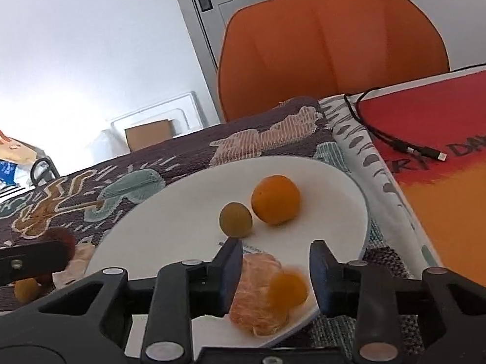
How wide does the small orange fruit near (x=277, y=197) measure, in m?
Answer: 0.037 m
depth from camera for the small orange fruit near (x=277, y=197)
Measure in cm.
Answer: 26.7 cm
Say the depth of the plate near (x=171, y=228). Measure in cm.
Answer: 29.6 cm
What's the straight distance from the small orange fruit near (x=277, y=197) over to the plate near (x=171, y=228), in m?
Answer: 0.098 m
